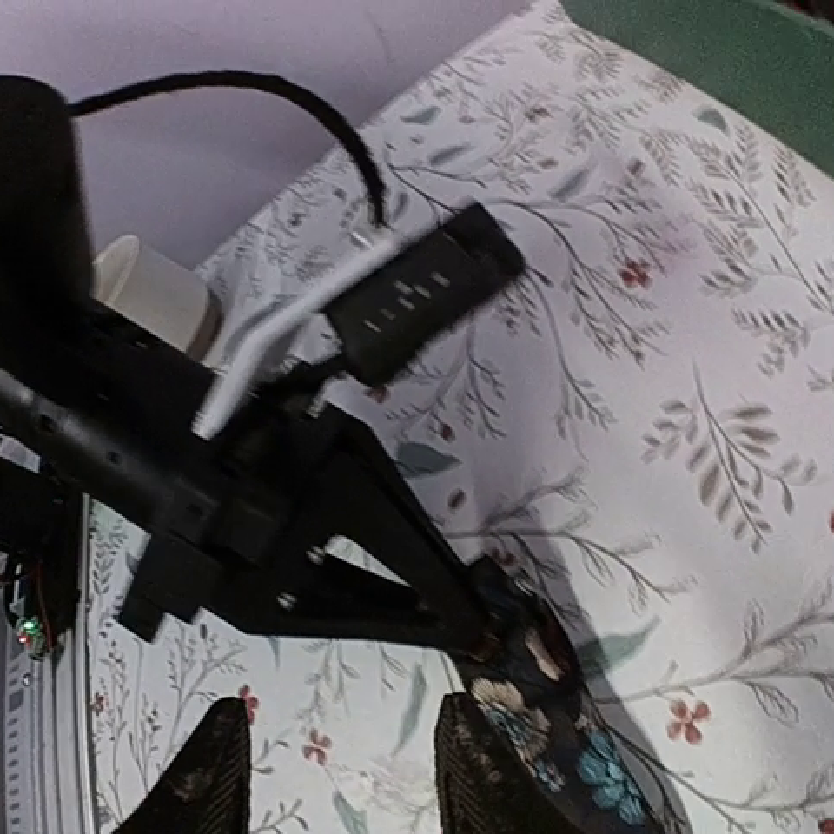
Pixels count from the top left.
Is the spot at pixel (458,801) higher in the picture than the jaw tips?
No.

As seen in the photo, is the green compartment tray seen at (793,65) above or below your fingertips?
Above.

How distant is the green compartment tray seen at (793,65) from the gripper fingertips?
Roughly 23.5 cm.

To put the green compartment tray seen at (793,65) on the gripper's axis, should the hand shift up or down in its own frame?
Up.

